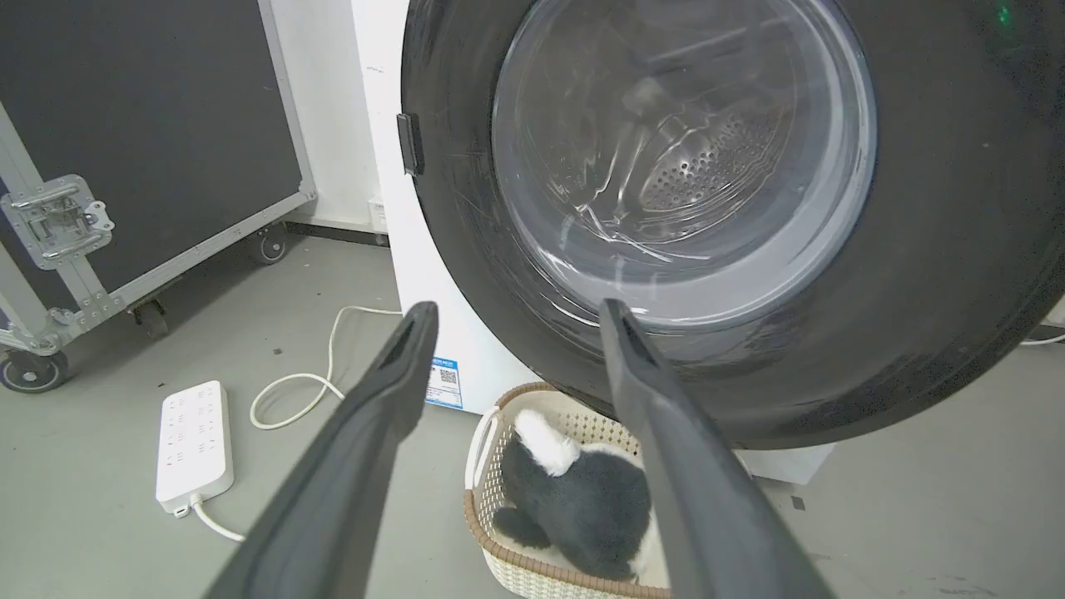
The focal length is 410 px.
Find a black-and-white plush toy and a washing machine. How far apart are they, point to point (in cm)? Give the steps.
Black-and-white plush toy: at (575, 487), depth ≈ 47.1 cm
Washing machine: at (755, 165), depth ≈ 39.3 cm
Difference in the image plane ≈ 39.2 cm
Depth difference = 47.1 - 39.3 = 7.8 cm
Total distance = sqrt(difference in the image plane^2 + depth difference^2) = sqrt(39.2^2 + 7.8^2) = 40.0 cm
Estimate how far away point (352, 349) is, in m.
0.848
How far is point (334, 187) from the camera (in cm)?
118.9
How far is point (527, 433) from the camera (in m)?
0.511
